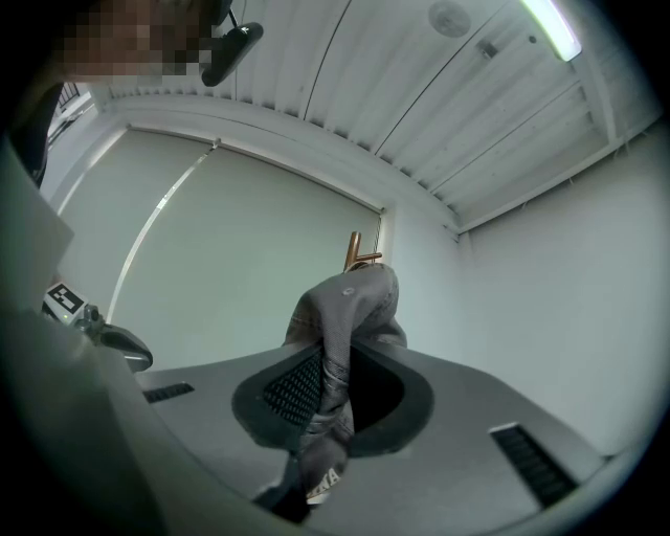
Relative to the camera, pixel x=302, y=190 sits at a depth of 136.5 cm.
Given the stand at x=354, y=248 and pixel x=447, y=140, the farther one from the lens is pixel x=447, y=140.
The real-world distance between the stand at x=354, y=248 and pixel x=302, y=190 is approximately 114.3 cm.
